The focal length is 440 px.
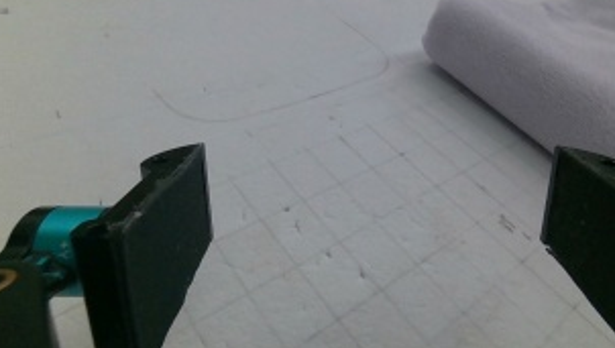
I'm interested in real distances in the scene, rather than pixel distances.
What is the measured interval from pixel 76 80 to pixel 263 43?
103mm

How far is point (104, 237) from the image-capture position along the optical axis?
65 millimetres

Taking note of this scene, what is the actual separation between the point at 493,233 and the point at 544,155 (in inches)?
2.91

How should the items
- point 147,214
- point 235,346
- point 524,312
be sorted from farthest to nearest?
1. point 524,312
2. point 235,346
3. point 147,214

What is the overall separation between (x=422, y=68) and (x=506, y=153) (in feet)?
0.27

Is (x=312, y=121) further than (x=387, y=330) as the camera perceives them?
Yes

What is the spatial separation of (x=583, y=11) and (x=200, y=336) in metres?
0.31

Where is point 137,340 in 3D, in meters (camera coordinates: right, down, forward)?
(-0.026, 0.025, 0.070)

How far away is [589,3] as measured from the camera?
0.29 metres

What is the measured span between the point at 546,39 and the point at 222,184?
18.7 cm

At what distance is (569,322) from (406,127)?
11.3cm

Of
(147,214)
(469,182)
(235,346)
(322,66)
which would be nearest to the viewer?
(147,214)

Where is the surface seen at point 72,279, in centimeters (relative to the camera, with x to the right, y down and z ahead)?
(-3.7, 1.7, 7.3)

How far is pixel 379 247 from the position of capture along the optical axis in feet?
0.55

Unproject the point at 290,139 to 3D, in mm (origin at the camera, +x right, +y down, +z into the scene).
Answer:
(-8, -16, 205)

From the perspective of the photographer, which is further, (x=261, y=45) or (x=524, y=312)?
(x=261, y=45)

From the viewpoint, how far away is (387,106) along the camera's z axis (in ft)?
0.77

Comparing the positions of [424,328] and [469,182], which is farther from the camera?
[469,182]

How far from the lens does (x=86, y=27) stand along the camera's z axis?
0.25 m

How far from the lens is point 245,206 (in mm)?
173

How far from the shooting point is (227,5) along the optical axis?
29.2 centimetres

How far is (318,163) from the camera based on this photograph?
196 mm

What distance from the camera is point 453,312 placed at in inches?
6.03
